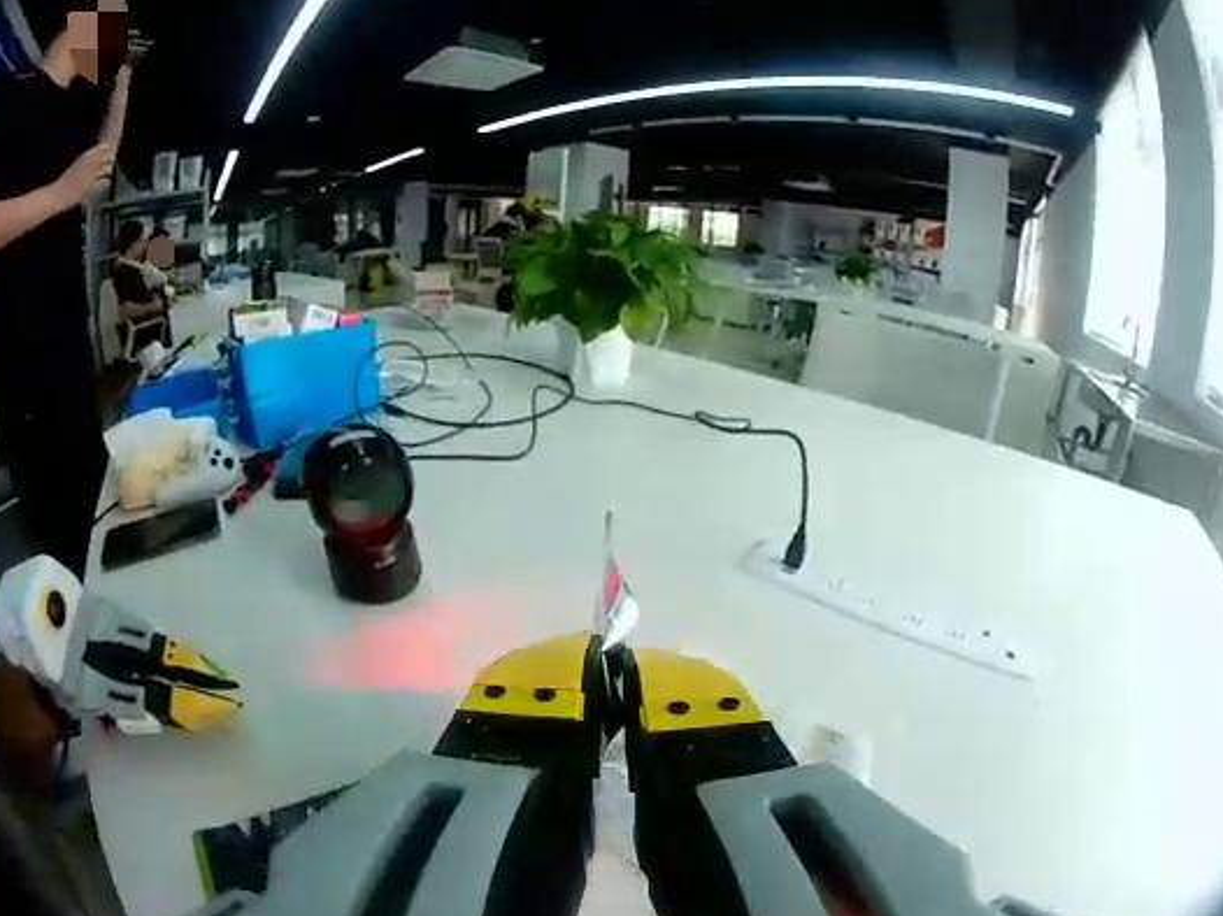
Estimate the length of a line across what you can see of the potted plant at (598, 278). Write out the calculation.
Physical span ≈ 25.0 cm
Opposite edges: (544, 228), (654, 329)
Span in the image = √((654 − 544)² + (329 − 228)²) = 149 px
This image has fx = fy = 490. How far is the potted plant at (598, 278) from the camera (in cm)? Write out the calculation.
Depth = focal length × physical span ÷ span in the image = 490 × 25.0 ÷ 149 = 82.2 cm
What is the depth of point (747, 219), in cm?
524.3
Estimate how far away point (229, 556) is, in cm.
33.8
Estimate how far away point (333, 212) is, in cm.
497.2
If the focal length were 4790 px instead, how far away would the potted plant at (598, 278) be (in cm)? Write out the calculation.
Depth = focal length × physical span ÷ span in the image = 4790 × 25.0 ÷ 149 = 803.7 cm
